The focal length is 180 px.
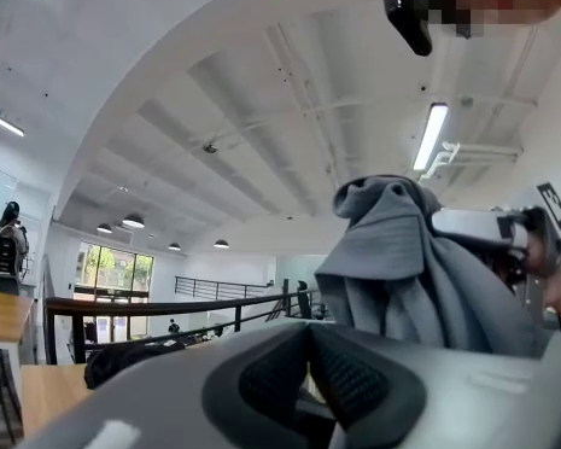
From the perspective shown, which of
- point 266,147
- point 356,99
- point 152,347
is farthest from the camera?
point 266,147

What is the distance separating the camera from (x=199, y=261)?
7131 millimetres

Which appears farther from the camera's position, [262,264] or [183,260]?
[183,260]

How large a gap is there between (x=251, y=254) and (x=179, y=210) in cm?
295.8

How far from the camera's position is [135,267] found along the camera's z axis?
6471mm

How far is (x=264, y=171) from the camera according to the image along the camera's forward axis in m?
4.278

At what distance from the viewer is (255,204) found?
5.881 m

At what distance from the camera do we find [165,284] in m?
6.847

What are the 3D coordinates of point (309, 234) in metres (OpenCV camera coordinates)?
(0.927, 0.329, 5.790)

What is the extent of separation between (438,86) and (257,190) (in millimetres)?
4585

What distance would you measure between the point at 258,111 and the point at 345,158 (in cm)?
174.9

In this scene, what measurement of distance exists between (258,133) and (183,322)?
27.115ft

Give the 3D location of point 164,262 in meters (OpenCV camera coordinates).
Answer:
(-4.918, 1.550, 7.080)

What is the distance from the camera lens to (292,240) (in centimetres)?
593.3

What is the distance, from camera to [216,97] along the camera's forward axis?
7.450 feet

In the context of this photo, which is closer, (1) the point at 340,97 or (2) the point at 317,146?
(1) the point at 340,97

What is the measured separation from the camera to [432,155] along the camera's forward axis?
6.219 ft

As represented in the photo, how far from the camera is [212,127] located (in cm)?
299.9

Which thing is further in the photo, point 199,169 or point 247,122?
point 199,169

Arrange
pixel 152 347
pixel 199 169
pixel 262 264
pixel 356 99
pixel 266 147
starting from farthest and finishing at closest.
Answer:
pixel 262 264
pixel 199 169
pixel 266 147
pixel 356 99
pixel 152 347

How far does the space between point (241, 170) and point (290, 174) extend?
46.02 inches

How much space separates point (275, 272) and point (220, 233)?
2708 millimetres

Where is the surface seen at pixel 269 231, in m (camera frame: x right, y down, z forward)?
(-0.378, 0.227, 6.296)
